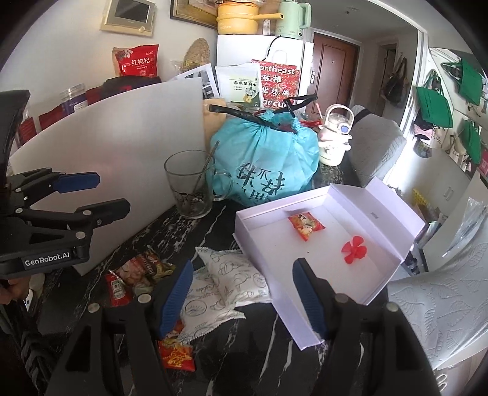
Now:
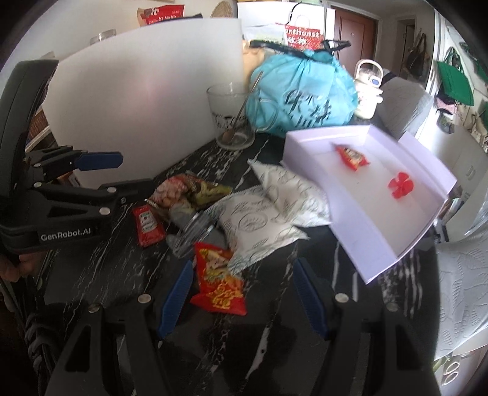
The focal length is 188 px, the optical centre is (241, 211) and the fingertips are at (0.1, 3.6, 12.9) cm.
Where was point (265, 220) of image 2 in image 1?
[204, 308]
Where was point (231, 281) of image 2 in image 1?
[181, 349]
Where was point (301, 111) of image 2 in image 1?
[253, 186]
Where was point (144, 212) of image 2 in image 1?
[115, 280]
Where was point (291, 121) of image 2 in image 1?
[245, 194]
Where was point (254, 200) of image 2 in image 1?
[198, 287]
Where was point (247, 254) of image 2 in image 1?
[192, 332]
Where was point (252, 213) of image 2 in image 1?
[195, 300]
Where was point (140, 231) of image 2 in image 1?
[112, 297]
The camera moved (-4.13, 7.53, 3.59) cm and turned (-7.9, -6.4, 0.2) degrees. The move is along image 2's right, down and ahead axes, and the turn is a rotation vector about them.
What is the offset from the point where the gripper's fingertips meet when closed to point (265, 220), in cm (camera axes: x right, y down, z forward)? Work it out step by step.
Match in image 1: (204, 308)
Lens distortion: too large to triangulate
Depth ≈ 17.5 cm
Right of the camera = (x − centre x) × depth ÷ focal length = (265 − 241) × 17.5 ÷ 188 = 2.2 cm
Down from the camera = (y − centre y) × depth ÷ focal length = (220 − 211) × 17.5 ÷ 188 = 0.8 cm
Offset = (right, down, depth) − fingertips = (2.2, 0.8, 17.5) − (0.1, 3.6, 12.9) = (2.1, -2.8, 4.6) cm
Between the fingers? no
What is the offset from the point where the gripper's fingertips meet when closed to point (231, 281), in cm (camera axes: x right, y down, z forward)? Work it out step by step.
Match in image 1: (181, 349)
Lens distortion: too large to triangulate
Depth ≈ 16.3 cm
Right of the camera ≈ -0.9 cm
Down from the camera ≈ 6.4 cm
Offset = (right, down, depth) − fingertips = (-0.9, 6.4, 16.3) − (0.1, 3.6, 12.9) = (-1.0, 2.8, 3.4) cm
Between the fingers? no
